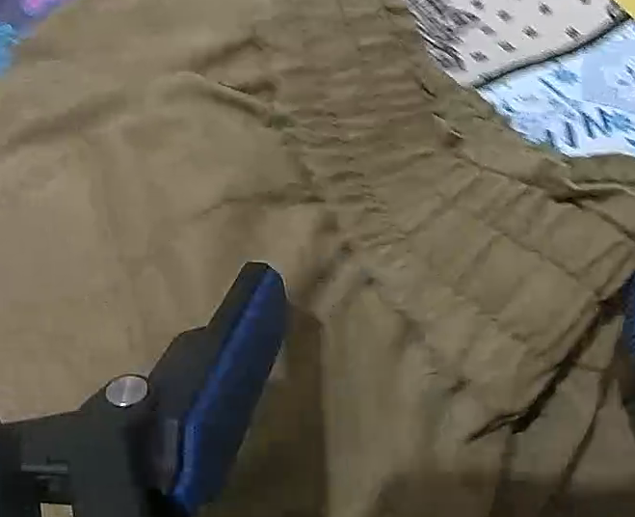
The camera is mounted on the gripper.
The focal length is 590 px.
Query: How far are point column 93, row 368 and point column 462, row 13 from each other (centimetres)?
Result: 24.6 cm
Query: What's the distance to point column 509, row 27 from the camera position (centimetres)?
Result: 27.3 cm
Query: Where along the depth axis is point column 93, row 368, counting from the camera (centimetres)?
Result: 15.6 cm
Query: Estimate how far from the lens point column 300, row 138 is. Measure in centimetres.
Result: 18.2 cm
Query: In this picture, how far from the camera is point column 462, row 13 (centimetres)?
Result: 28.3 cm
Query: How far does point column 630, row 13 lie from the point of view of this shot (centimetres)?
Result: 25.5 cm
